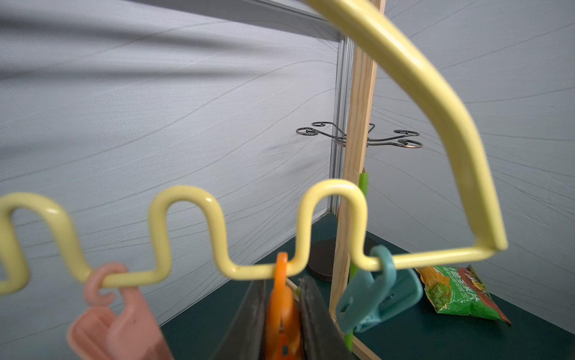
how much left or right till im lined up with the orange clothespin at pixel 282,321
[centimetres] Return JSON. Positive means left.
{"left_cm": 0.1}
